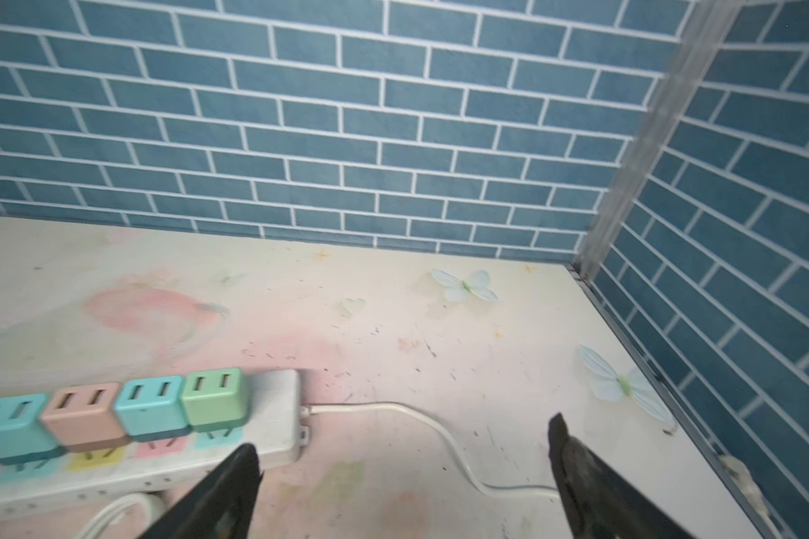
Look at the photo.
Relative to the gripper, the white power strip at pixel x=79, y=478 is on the left.
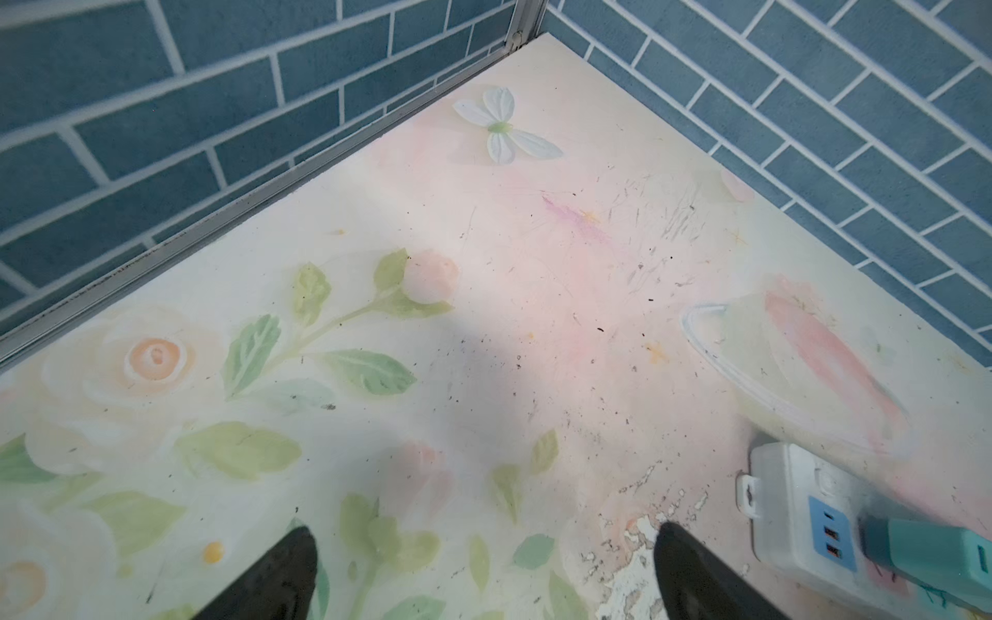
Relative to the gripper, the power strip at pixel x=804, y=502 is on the right.
